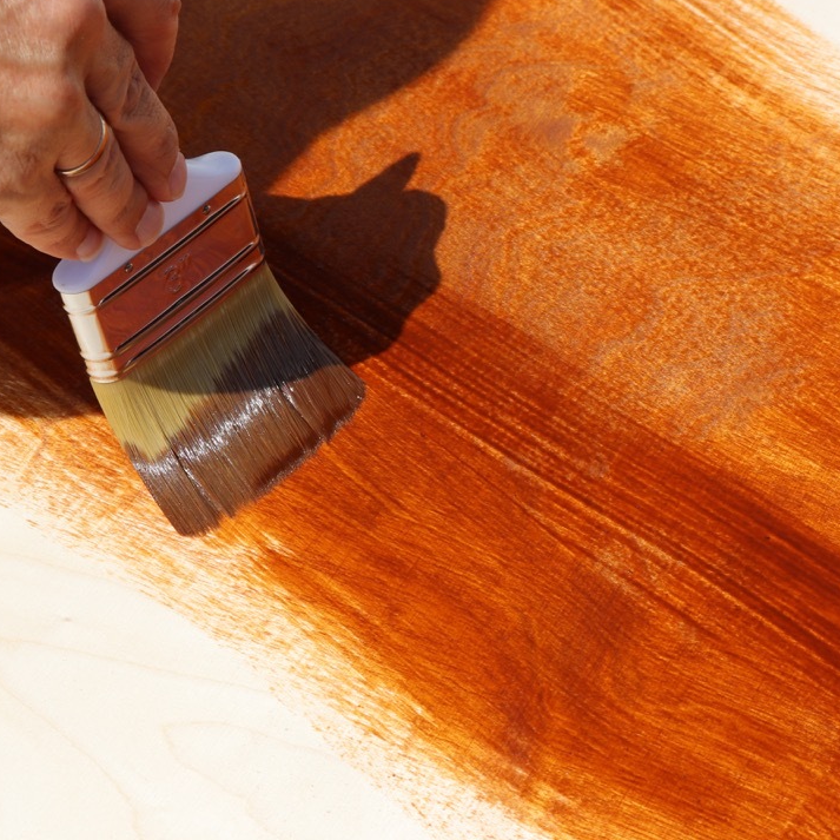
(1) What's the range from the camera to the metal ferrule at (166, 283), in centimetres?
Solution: Maybe 65.4 cm.
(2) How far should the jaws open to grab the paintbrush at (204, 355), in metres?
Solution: Approximately 0.072 m.
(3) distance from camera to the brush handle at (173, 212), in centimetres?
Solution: I'd estimate 64.5 cm.
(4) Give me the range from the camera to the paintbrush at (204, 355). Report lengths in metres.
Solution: Roughly 0.675 m from the viewpoint.
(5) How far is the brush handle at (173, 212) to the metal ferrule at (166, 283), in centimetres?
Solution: Roughly 2.4 cm.
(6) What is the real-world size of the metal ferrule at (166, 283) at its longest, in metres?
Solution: Estimated 0.072 m.
